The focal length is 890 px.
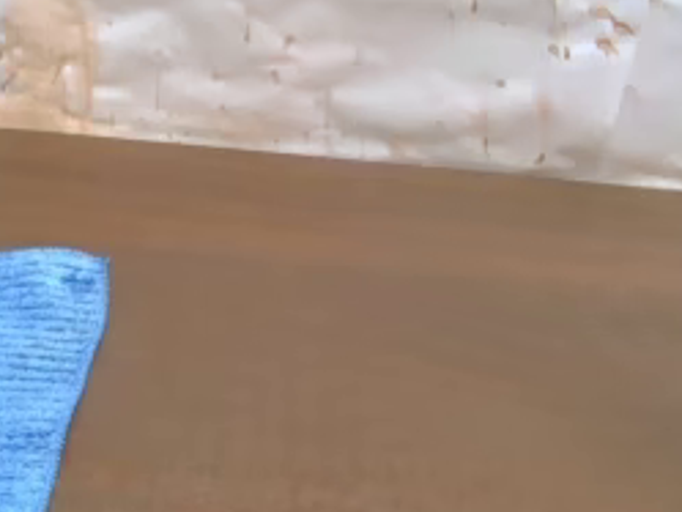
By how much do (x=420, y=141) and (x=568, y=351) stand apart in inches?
8.97

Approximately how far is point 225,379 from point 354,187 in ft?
0.75

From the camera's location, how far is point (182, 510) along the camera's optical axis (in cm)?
32.7

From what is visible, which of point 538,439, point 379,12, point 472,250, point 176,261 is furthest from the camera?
point 379,12

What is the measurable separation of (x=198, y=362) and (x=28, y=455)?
0.318 ft

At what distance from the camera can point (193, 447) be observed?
35.7cm

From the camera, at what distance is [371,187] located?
60.0cm

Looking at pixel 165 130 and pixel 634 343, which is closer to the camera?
pixel 634 343

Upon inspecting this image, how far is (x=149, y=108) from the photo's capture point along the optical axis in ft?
2.01

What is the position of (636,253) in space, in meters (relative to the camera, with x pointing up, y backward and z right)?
(0.002, -0.578, 0.178)

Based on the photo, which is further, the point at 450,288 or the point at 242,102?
the point at 242,102

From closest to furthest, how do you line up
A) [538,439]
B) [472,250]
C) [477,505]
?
1. [477,505]
2. [538,439]
3. [472,250]

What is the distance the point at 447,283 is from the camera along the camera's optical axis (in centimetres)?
50.9

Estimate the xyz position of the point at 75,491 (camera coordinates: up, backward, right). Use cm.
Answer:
(-8.9, -32.4, -10.0)

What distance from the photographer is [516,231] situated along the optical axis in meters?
0.58

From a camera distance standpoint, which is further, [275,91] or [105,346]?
[275,91]

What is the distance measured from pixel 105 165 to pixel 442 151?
24.0 cm

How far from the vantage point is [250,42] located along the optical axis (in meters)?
0.60

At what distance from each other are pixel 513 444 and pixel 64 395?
0.634 feet

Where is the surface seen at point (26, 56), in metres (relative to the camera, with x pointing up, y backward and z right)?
(0.137, -0.584, -0.216)

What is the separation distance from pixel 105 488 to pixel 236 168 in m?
0.30

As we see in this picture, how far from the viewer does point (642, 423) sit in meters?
0.43

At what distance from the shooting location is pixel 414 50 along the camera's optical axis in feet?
2.02
